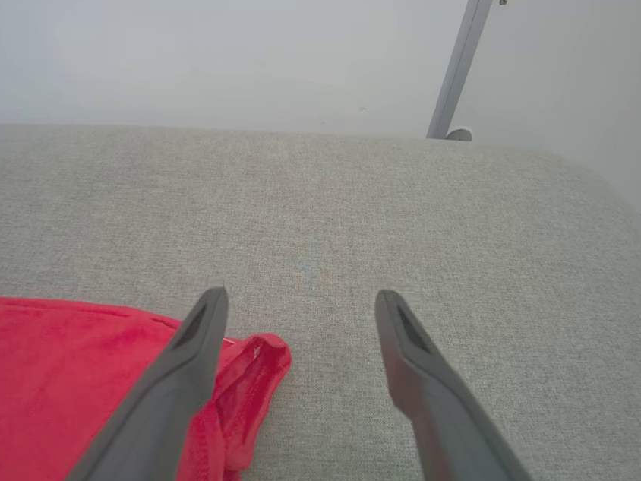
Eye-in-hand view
I'd like the distance from the camera to the slanted metal pole @ (463, 45). Answer in cm. Answer: 52.0 centimeters
Taking point (376, 158) as the closer one, how much farther is point (288, 108) (cm)? Answer: 17.5 centimeters
Report the depth difference of point (517, 39) with respect to point (196, 137). Answer in cm. Answer: 19.5 centimeters
Tell me how far into the scene point (66, 220) sits, measured from the camera. Answer in cm. Answer: 24.9 centimeters
Based on this photo, what's the distance between the slanted metal pole @ (463, 45) and point (196, 137) (cm)? Answer: 39.2 centimeters
What is the direct line distance between point (560, 261) and point (132, 233) (cm)? Answer: 30.2 centimeters
